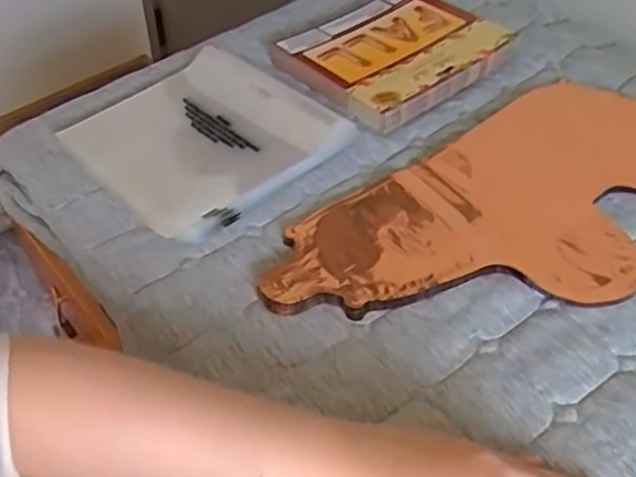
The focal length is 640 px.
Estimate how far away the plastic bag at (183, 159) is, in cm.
61.3
